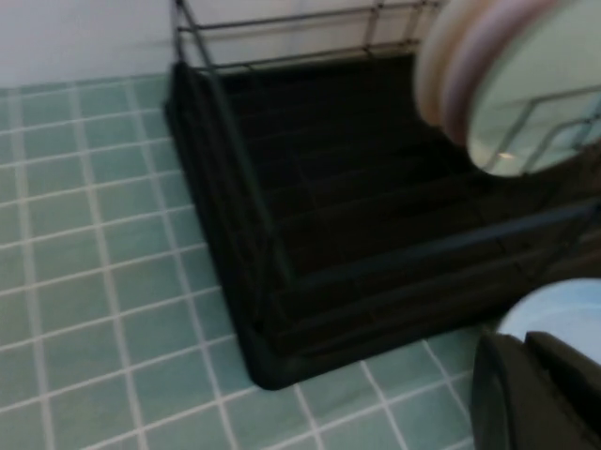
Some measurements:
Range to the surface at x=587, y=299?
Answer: About 423 mm.
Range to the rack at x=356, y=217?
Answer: About 469 mm.
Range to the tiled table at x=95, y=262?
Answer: About 416 mm.
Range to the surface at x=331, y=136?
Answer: About 528 mm.
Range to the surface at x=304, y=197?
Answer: About 473 mm.
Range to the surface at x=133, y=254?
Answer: About 426 mm.
